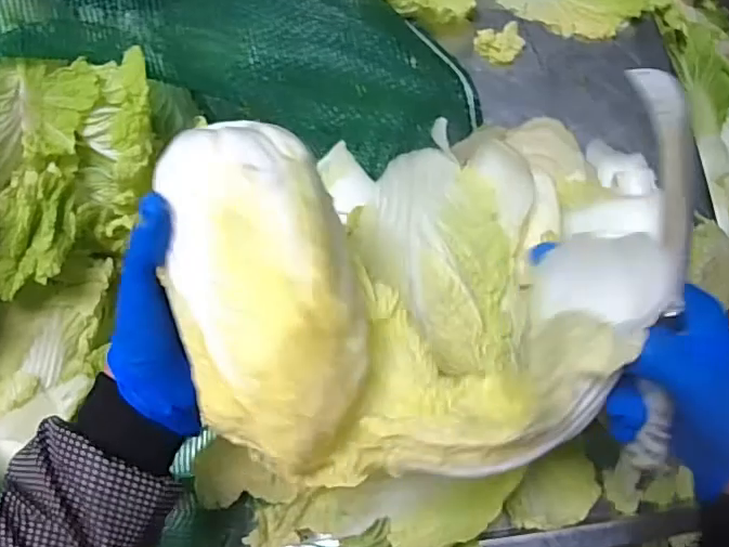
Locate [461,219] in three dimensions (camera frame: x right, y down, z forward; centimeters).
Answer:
(7.1, -4.0, 47.8)

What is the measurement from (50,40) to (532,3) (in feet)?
1.50

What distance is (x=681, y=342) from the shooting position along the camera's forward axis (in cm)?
29.3

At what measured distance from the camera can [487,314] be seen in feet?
1.51

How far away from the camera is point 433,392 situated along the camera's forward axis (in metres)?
0.35

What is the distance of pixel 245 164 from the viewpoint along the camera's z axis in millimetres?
310

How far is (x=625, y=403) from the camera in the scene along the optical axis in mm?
311

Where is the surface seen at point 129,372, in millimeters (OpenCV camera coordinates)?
(-128, 53, 344)

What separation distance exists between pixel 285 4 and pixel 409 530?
0.44m

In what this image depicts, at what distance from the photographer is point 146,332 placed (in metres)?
0.34

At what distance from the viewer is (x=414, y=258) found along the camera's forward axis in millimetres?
461

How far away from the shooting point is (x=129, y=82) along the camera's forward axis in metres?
0.44

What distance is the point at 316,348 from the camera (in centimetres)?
28.7

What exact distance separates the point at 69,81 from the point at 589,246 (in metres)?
0.39

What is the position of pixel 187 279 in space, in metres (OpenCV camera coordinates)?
(-0.087, 0.002, 0.318)
